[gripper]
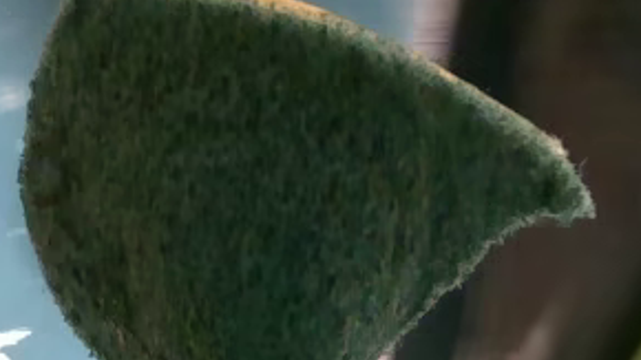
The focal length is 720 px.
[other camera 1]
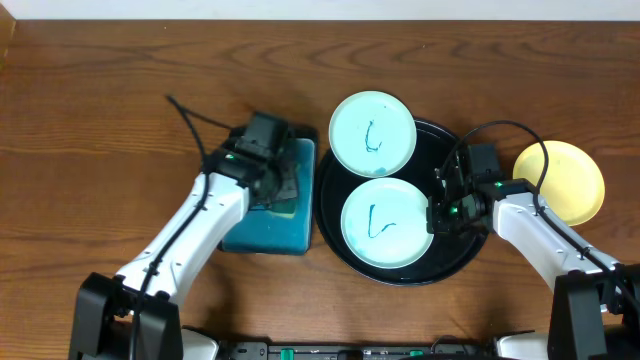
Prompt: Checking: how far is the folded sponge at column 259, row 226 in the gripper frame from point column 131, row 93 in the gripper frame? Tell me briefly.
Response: The distance is about 0.8 inches.

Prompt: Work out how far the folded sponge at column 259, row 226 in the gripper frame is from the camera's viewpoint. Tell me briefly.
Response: It's 3.1 inches away.

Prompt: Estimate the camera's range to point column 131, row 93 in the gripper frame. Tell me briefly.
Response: It's 3.2 inches away.

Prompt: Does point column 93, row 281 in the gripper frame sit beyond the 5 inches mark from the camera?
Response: no

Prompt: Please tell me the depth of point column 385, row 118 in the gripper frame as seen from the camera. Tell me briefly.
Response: Close to 3.2 inches.

